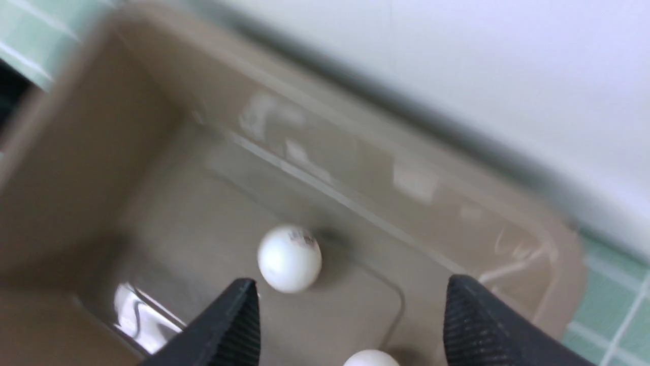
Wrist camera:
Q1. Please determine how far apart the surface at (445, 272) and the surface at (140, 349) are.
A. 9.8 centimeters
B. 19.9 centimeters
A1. B

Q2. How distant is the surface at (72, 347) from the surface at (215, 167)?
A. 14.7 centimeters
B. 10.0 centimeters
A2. A

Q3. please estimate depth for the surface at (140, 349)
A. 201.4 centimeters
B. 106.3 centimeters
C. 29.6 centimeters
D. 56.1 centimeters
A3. C

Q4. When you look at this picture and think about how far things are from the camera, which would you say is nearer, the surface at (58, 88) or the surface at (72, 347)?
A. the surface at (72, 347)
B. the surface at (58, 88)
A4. B

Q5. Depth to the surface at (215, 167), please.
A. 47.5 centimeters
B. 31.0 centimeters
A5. B

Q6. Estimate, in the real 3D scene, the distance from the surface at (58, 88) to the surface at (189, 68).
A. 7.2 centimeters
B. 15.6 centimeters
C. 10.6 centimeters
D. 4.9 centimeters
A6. A

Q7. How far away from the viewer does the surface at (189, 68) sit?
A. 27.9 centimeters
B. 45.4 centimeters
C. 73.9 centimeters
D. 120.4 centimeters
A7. A

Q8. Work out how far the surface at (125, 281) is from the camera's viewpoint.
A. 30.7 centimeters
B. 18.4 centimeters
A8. A

